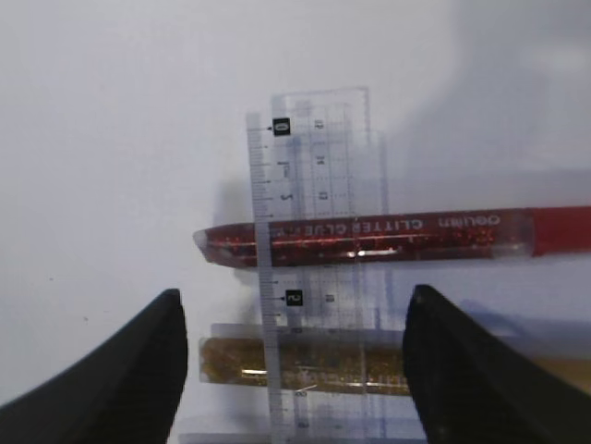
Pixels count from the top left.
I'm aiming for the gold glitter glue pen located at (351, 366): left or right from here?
Right.

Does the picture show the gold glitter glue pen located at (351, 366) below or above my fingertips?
Below.

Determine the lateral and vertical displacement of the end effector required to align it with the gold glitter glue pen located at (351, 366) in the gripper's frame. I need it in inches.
0.7 inches right, then 1.2 inches down.

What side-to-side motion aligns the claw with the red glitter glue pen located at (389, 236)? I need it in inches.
1.1 inches right.

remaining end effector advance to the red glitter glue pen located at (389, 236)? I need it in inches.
0.6 inches.

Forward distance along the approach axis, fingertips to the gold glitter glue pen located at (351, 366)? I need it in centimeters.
0.6 centimeters.

